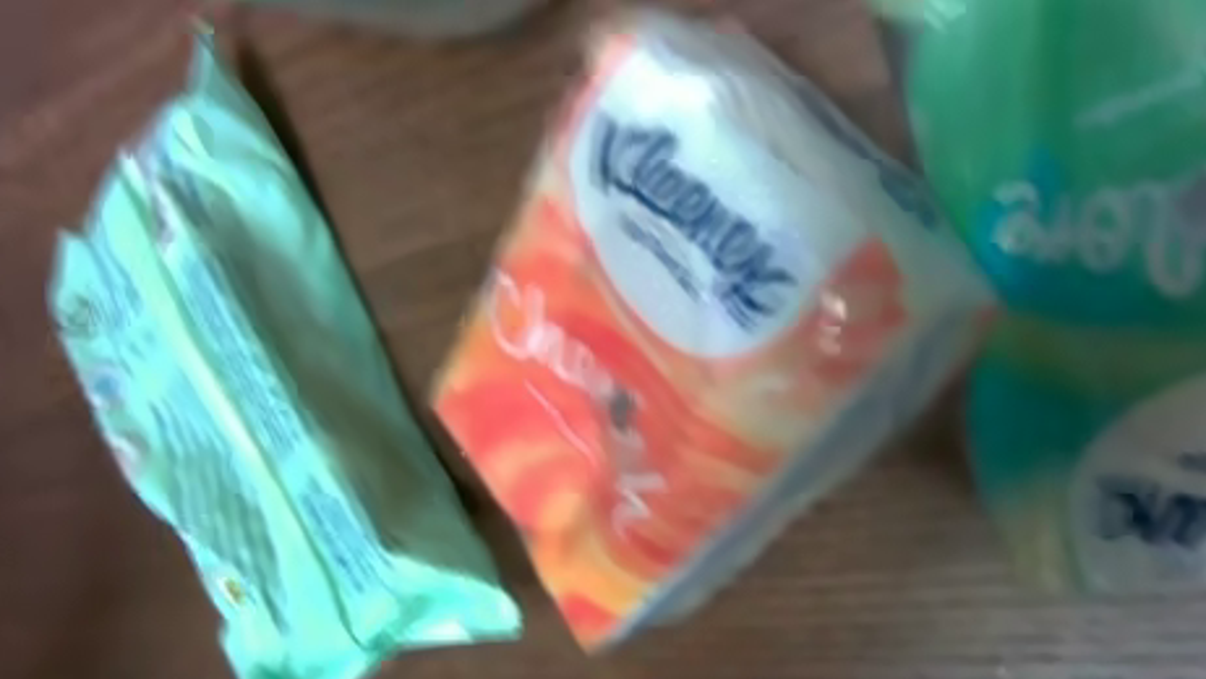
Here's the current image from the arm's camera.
Straight-line distance, the orange Kleenex pack at 726,314 to the teal Kleenex pack at 257,426? Tell me briefly. -> Estimated: 10.4 centimeters.
length the teal Kleenex pack at 257,426 please
Tell me briefly. -> Looks like 11.2 centimeters.
I want to know how far the orange Kleenex pack at 726,314 is from the camera. Tell me briefly. -> I'd say 9.3 centimeters.
